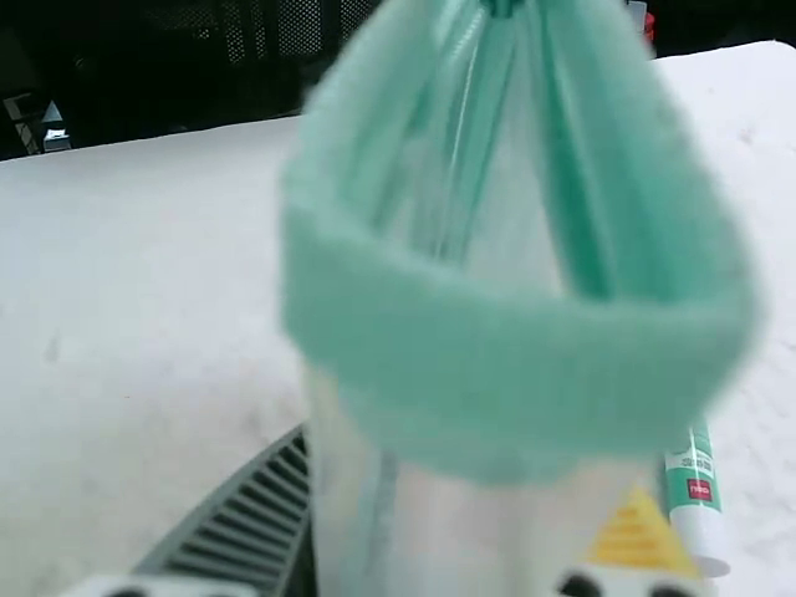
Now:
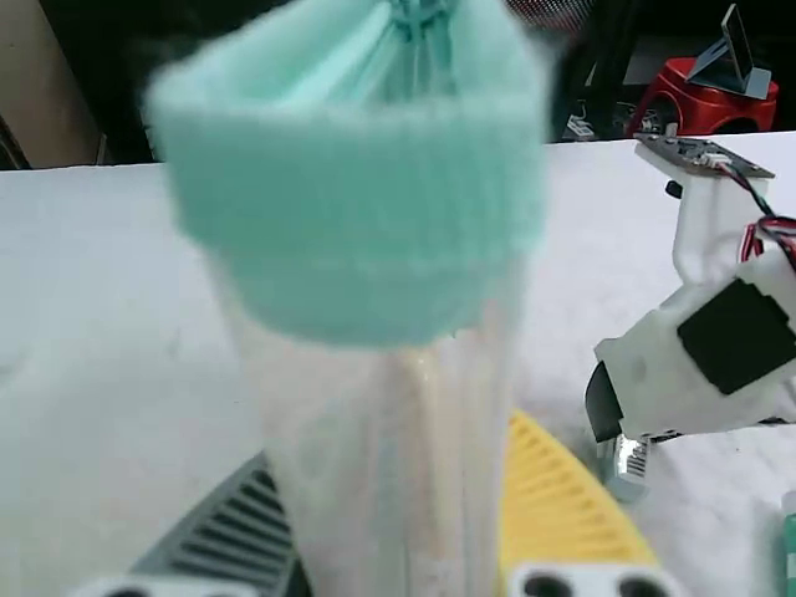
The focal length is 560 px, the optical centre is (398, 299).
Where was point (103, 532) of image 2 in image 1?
[6, 554]
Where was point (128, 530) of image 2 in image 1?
[32, 547]
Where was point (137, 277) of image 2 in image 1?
[5, 286]
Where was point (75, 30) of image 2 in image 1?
out of view
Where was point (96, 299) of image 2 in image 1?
out of view
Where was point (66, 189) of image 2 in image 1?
out of view
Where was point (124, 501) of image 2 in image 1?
[24, 520]
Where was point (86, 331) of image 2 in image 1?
out of view
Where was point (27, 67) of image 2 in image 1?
out of view
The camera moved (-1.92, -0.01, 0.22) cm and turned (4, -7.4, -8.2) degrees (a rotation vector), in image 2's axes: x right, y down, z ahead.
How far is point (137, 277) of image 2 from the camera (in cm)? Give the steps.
Same point in image 1: (5, 286)
Lens distortion: small
With the camera's turn undone = (5, 286) rotated by (-4, 7.4, 8.2) degrees = (108, 278)
Parallax in x = 108 - 137 = -29 px
Pixels from centre = 108 - 398 = -290 px
Depth = (focal length * move right - pixels from centre * move ahead) / parallax = (560 * (-1.92) - (-290) * 0.22) / (-29) = (-1075.2 - (-63.8)) / (-29) = -1011.4 / (-29) = 34.9 cm
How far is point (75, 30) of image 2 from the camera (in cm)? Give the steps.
Same point in image 1: out of view, so can't triangulate
Depth by eye: about 108.0 cm
